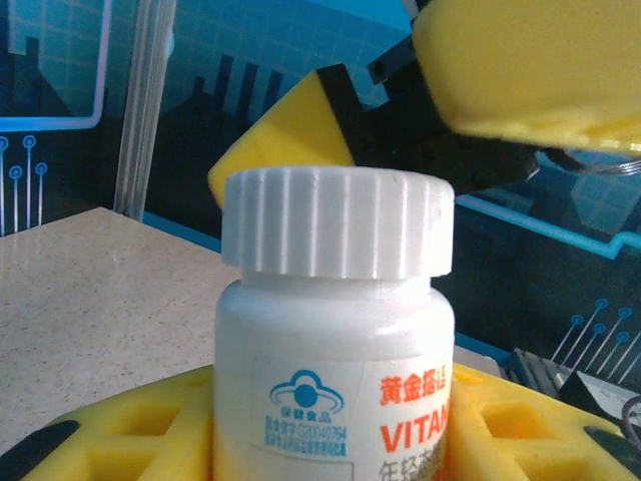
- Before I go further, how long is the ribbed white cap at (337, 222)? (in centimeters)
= 3.7
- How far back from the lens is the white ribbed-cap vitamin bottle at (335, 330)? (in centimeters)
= 5.3
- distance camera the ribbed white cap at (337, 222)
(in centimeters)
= 5.3
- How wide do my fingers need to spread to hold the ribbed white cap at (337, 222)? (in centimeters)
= 1.5
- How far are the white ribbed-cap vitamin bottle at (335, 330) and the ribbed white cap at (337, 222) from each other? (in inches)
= 0.6
